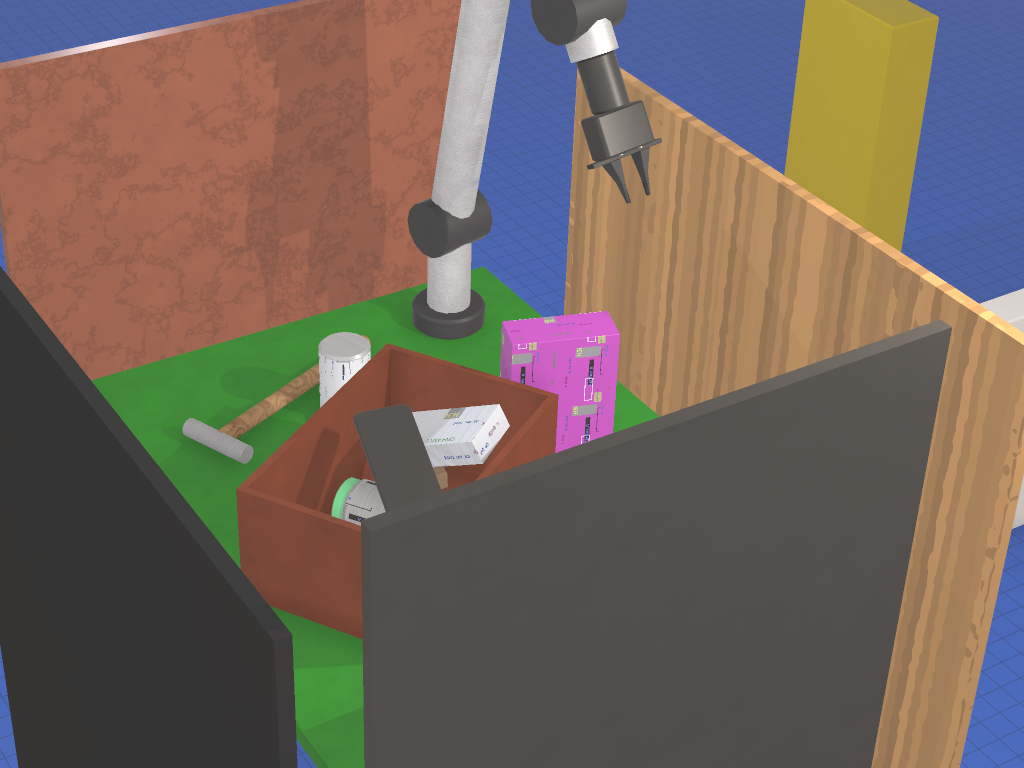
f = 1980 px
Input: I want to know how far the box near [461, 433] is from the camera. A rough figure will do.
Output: Roughly 2.6 meters.
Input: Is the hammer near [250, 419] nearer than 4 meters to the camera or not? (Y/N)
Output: Y
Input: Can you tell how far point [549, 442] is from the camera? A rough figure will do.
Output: Somewhere near 2.6 meters.
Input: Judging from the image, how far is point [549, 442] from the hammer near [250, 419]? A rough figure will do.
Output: Roughly 0.5 meters.
